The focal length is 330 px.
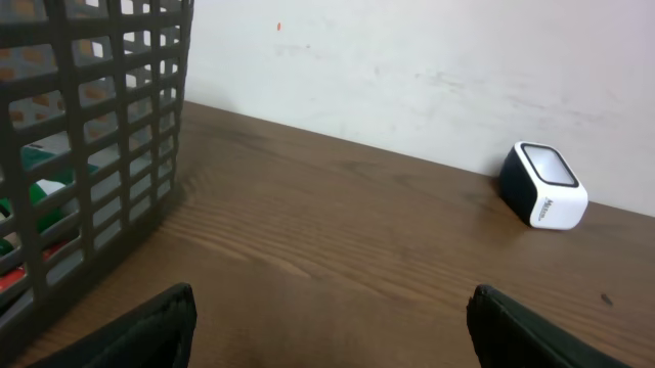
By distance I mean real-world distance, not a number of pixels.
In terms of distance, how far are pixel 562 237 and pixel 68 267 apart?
1.870 feet

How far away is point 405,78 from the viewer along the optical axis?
555 millimetres

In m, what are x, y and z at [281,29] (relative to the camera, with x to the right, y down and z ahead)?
(-0.080, -0.259, 0.551)

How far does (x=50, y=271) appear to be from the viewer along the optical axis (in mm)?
213

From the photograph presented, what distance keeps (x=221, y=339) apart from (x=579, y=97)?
60.8cm

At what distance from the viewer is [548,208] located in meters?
0.461

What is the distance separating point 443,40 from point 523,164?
22.5 cm

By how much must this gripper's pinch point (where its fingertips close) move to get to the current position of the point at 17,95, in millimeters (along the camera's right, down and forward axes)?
(-134, -72, 47)

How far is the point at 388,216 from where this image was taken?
1.432ft

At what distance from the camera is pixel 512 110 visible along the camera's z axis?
55.0 centimetres

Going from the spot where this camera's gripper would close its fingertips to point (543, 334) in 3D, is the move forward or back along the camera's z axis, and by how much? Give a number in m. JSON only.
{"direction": "back", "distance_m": 0.030}

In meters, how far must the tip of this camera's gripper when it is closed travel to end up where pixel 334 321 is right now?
0.208

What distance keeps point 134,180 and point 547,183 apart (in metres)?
0.502

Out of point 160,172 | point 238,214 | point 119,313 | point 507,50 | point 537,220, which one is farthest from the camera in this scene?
point 507,50

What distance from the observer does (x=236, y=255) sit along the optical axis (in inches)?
12.89

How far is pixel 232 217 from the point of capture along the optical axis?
37.5 centimetres

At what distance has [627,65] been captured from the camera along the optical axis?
49.1cm

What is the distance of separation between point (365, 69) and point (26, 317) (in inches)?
20.23

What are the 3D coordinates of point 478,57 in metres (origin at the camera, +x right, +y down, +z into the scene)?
(0.234, -0.200, 0.521)

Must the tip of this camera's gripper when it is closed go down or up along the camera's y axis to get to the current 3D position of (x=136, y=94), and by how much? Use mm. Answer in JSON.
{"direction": "up", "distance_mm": 93}

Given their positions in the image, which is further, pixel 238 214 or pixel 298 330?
pixel 238 214

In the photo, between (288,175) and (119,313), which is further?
(288,175)

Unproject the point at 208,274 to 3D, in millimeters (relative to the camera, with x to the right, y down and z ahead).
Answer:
(-110, 81, 300)

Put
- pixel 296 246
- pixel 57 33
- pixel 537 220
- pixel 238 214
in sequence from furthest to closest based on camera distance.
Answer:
pixel 537 220 → pixel 238 214 → pixel 296 246 → pixel 57 33

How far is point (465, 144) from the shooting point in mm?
592

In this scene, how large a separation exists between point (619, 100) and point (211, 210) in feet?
2.053

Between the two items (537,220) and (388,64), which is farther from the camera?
(388,64)
